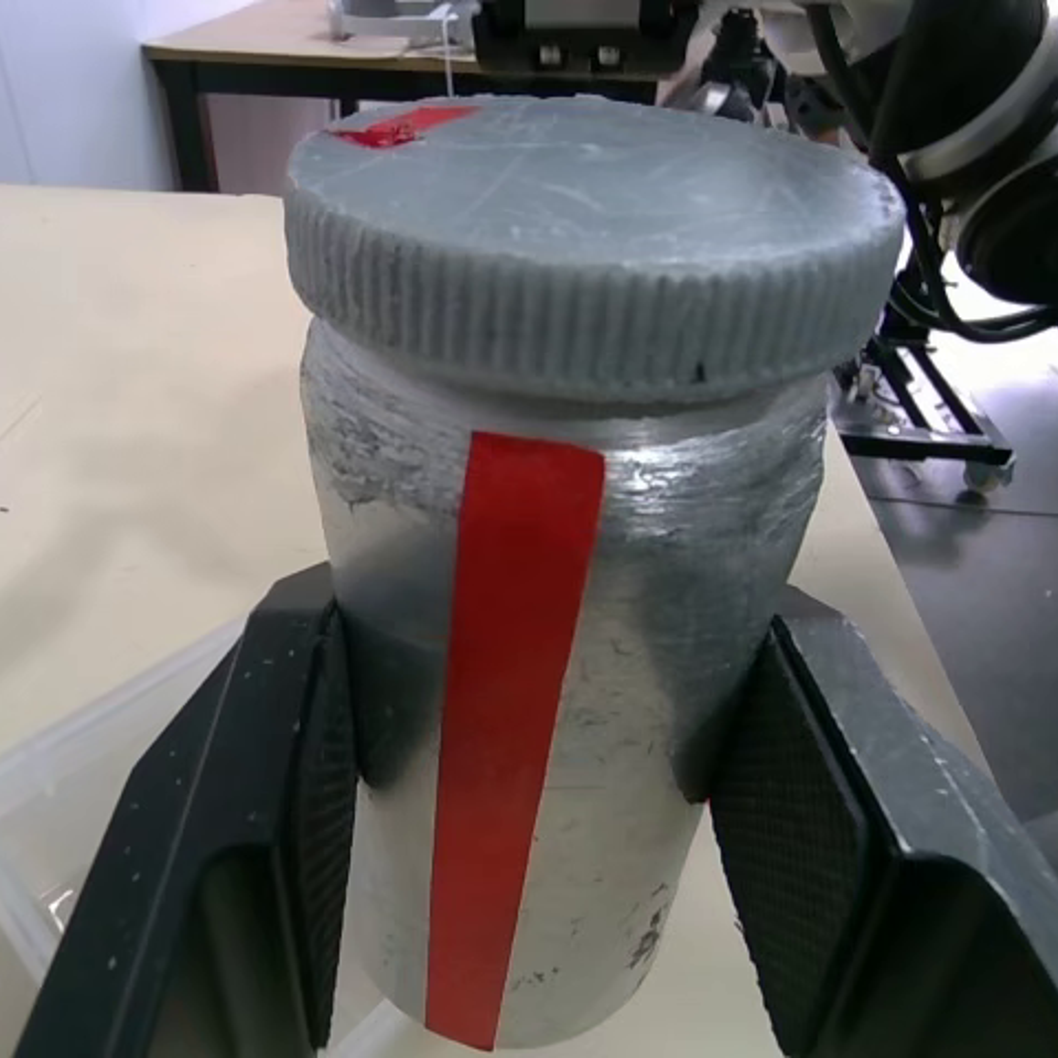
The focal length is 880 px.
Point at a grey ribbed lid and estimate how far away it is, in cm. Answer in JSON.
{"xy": [569, 247], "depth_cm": 5.6}
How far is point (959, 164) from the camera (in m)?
0.273
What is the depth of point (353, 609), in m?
0.075
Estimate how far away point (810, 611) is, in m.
0.078
